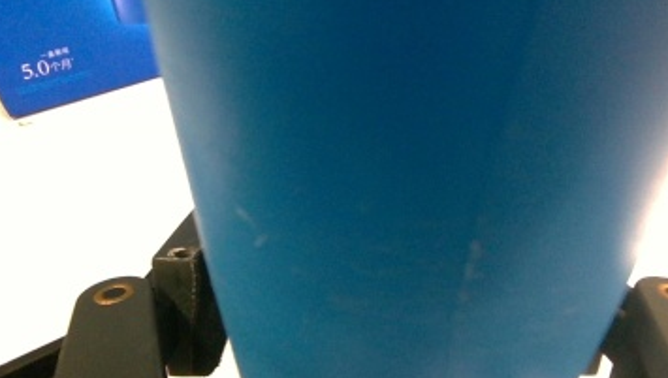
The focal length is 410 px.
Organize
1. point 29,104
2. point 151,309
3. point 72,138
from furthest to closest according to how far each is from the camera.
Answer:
point 29,104 → point 72,138 → point 151,309

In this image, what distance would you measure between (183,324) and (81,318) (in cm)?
1.7

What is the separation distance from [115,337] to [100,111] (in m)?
0.284

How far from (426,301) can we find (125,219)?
19.6 centimetres

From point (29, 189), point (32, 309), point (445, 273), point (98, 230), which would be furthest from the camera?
point (29, 189)

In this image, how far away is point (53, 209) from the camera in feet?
0.698

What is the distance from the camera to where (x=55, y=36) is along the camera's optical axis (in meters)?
0.280

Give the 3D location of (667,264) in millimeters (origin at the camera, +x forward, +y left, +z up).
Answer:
(183, -149, -34)

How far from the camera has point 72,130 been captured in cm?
27.6

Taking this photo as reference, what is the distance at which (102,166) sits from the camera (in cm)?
24.3

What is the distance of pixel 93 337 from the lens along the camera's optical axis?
0.061m

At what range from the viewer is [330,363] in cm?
6.0

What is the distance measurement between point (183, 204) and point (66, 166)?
8.9cm

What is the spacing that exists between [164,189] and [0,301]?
0.088 metres

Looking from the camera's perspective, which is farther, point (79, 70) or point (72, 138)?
point (79, 70)

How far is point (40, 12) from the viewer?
0.881 ft

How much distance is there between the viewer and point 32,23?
10.57 inches

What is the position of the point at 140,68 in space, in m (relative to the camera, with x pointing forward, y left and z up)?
(0.329, 0.158, 0.098)

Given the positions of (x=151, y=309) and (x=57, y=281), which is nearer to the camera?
(x=151, y=309)

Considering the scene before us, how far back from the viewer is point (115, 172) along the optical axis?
0.784 feet

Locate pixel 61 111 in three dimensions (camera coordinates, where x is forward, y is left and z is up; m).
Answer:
(0.297, 0.201, 0.057)

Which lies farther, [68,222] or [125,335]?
[68,222]

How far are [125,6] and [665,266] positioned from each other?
1.201 feet
